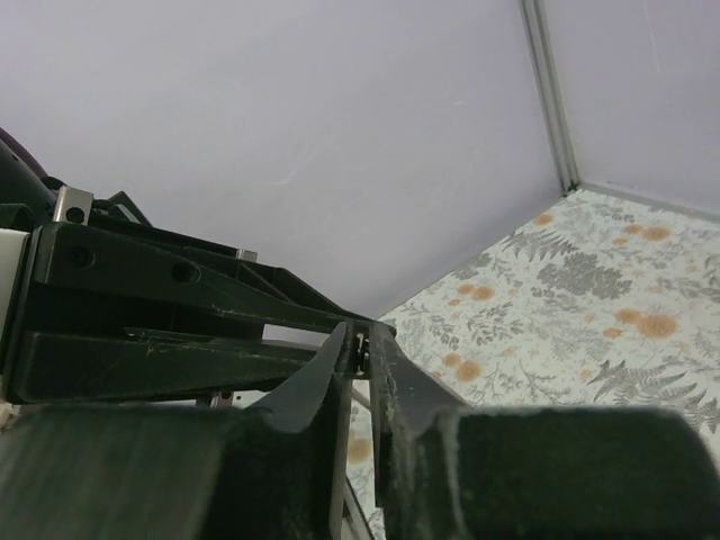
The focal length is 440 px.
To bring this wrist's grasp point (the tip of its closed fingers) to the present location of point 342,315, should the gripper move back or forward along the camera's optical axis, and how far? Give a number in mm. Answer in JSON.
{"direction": "forward", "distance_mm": 34}

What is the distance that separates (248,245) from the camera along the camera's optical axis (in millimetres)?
812

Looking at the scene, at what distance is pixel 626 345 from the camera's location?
0.592 metres

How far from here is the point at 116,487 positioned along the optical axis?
0.031m

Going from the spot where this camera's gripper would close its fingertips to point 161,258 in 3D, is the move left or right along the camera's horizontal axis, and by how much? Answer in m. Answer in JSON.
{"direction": "left", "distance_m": 0.070}

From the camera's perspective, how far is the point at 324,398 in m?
0.082

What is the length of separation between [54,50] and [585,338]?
33.74 inches

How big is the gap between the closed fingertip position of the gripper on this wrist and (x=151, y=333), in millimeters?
75

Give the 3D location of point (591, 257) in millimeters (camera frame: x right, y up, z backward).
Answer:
(395, 31, -760)

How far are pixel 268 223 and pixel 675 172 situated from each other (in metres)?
0.725

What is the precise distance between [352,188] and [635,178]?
0.545 m

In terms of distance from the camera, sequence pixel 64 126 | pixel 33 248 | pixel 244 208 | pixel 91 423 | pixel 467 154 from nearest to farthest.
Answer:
pixel 91 423 < pixel 33 248 < pixel 64 126 < pixel 244 208 < pixel 467 154

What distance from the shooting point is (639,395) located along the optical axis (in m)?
0.531

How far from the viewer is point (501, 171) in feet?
3.074

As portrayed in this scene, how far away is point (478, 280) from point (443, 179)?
0.221 metres

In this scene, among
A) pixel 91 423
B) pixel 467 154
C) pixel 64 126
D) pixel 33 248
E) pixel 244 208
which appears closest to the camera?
pixel 91 423

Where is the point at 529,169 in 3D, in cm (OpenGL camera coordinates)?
(36.2, 23.2, -96.1)

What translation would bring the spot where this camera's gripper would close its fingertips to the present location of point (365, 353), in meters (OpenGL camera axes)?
(0.001, -0.010, -0.011)

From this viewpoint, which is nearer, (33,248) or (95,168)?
(33,248)

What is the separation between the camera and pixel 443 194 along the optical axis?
35.84 inches

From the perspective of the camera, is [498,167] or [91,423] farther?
[498,167]

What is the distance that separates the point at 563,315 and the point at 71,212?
2.217 ft

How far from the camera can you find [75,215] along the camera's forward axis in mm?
160

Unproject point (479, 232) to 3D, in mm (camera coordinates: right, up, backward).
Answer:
(257, 95, -977)

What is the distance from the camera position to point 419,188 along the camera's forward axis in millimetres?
887

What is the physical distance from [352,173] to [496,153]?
31.8 cm
